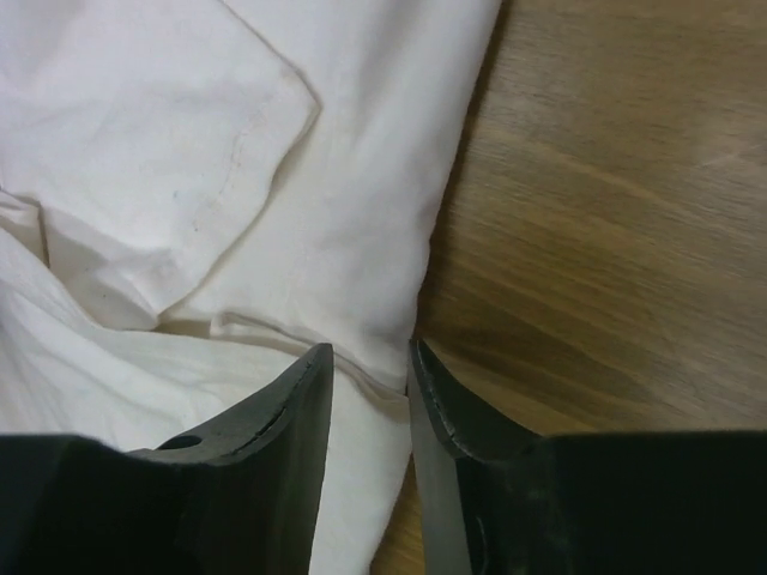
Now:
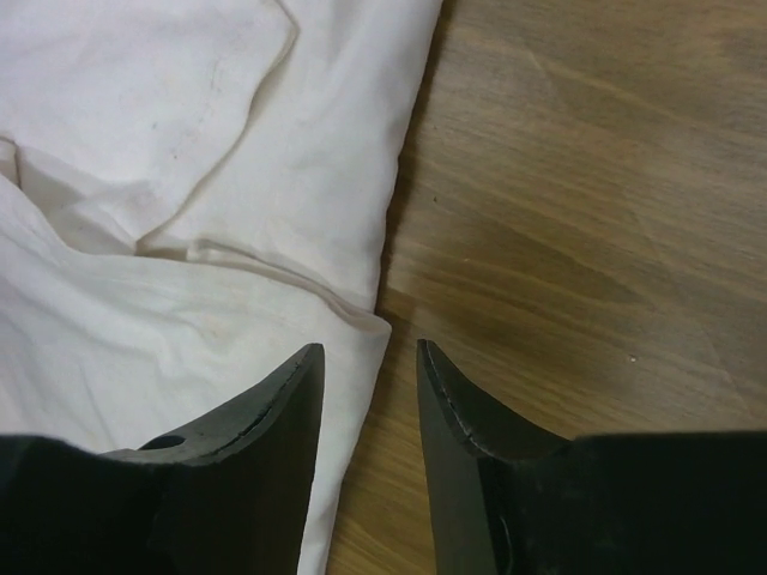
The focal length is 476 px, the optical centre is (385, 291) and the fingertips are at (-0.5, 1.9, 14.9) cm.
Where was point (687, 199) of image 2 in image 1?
[706, 301]
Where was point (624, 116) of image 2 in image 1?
[639, 213]
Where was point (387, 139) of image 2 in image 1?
[418, 223]
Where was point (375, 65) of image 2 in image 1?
[405, 145]
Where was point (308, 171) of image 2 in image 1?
[334, 249]
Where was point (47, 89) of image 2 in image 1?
[69, 153]
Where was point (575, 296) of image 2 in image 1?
[590, 391]
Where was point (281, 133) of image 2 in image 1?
[304, 210]
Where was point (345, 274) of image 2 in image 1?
[375, 353]
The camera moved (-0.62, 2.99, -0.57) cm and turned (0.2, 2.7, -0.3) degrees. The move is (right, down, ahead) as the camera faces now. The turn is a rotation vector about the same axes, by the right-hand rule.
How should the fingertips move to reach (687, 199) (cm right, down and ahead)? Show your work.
Match in image 1: (706, 301)
Lens distortion: small
Without the rotation = (706, 301) rotated by (-0.2, -2.7, 0.3) degrees = (674, 304)
Disparity in y = 304 - 199 = 105 px
Pixels from centre = 304 - 291 = 13 px
Depth = (focal length * move down - pixels from centre * move ahead) / disparity = (476 * 2.99 - 13 * (-0.57)) / 105 = (1423.24 - (-7.41)) / 105 = 1430.65 / 105 = 13.6 cm
Right of the camera = (x - centre x) * depth / focal length = (687 - 385) * 13.6 / 476 = 8.6 cm
Down from the camera = (y - centre y) * depth / focal length = (199 - 291) * 13.6 / 476 = -2.6 cm
Offset = (right, down, depth) - fingertips = (8.6, -2.6, 13.6) - (-0.5, 1.9, 14.9) = (9.1, -4.5, -1.3) cm
Between the fingers? no
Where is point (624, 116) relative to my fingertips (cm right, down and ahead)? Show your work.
Match in image 1: (639, 213)
Lens distortion: small
Without the rotation = (639, 213) rotated by (-0.2, -2.7, 0.3) degrees = (611, 218)
Disparity in y = 218 - 116 = 102 px
Pixels from centre = 218 - 291 = -73 px
Depth = (focal length * move down - pixels from centre * move ahead) / disparity = (476 * 2.99 - (-73) * (-0.57)) / 102 = (1423.24 - 41.61) / 102 = 1381.63 / 102 = 13.5 cm
Right of the camera = (x - centre x) * depth / focal length = (624 - 385) * 13.5 / 476 = 6.8 cm
Down from the camera = (y - centre y) * depth / focal length = (116 - 291) * 13.5 / 476 = -5.0 cm
Offset = (right, down, depth) - fingertips = (6.8, -5.0, 13.5) - (-0.5, 1.9, 14.9) = (7.3, -6.9, -1.4) cm
Between the fingers? no
